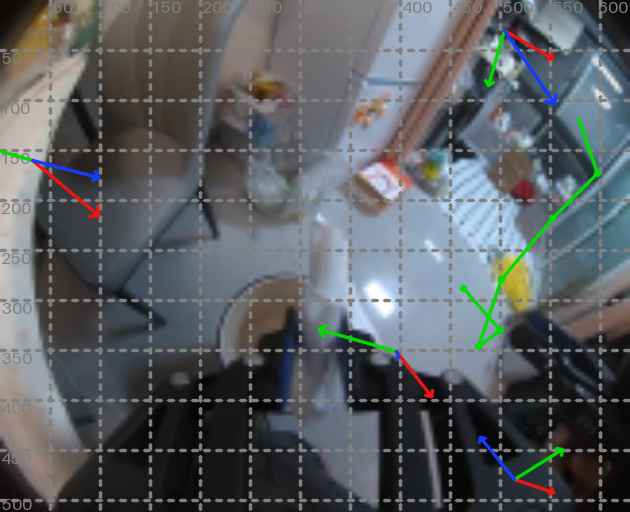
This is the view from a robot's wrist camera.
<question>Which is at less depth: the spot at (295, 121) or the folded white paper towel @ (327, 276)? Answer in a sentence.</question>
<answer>The spot at (295, 121) and the folded white paper towel @ (327, 276) differ in depth, and the closer of them is the folded white paper towel @ (327, 276).</answer>
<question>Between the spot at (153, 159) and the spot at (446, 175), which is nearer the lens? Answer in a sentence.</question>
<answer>For the spot at (446, 175) versus the spot at (153, 159), closer to the camera is the spot at (153, 159).</answer>
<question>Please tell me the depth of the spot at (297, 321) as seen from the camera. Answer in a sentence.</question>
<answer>The range from the camera to the spot at (297, 321) is 4.2 inches.</answer>
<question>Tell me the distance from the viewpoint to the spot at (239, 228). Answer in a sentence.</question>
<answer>The spot at (239, 228) has a depth from the camera of 35.8 inches.</answer>
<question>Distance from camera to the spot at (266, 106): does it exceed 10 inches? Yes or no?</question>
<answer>yes</answer>
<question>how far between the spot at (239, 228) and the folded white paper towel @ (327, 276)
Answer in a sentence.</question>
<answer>Between the spot at (239, 228) and the folded white paper towel @ (327, 276), the distance is 33.9 inches.</answer>
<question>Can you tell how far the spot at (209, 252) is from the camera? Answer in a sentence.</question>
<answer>The spot at (209, 252) has a depth from the camera of 32.7 inches.</answer>
